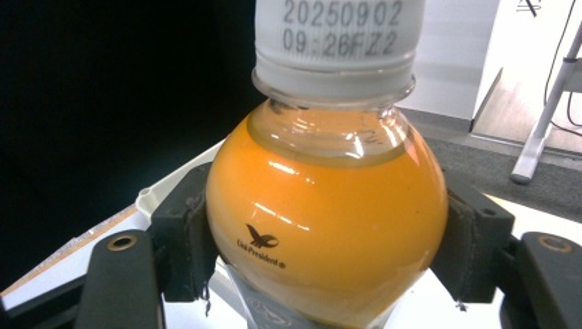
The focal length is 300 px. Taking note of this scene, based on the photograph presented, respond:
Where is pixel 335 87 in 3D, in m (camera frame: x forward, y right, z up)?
(0.057, 0.009, 0.015)

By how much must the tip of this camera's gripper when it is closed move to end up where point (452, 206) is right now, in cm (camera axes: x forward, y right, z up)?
(-3.5, 3.4, -0.5)

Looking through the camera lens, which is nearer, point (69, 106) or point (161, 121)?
point (69, 106)

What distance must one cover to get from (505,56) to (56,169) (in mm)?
2531

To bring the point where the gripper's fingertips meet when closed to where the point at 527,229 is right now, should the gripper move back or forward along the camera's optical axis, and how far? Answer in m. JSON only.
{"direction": "forward", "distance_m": 0.213}

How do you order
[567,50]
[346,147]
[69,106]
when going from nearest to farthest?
1. [346,147]
2. [69,106]
3. [567,50]

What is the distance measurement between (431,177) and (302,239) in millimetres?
35

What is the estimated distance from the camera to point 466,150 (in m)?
1.43

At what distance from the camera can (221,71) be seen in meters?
1.31

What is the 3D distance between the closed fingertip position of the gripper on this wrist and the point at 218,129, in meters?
1.34

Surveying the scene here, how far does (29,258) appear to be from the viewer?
1004mm

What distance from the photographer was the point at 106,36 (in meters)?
0.94

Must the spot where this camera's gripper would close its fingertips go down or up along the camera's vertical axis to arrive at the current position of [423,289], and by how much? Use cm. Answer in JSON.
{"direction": "down", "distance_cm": 11.3}

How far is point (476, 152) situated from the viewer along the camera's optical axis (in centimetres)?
140.5

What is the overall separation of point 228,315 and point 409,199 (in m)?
0.27

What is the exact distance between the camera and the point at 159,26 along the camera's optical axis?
3.462ft

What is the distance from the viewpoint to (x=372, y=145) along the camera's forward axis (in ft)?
0.21

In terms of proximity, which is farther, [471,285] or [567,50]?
[567,50]

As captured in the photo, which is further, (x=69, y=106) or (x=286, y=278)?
(x=69, y=106)

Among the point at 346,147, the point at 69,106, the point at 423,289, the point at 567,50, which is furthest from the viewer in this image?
the point at 567,50

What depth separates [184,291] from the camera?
0.244ft

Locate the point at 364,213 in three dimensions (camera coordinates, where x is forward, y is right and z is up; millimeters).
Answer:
(61, 15, -10)

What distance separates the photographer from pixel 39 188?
37.53 inches

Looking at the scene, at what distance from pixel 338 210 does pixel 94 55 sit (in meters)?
1.14

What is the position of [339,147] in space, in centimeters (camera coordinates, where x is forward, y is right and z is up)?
(6.3, 1.0, 0.4)

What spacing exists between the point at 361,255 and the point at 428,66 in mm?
1664
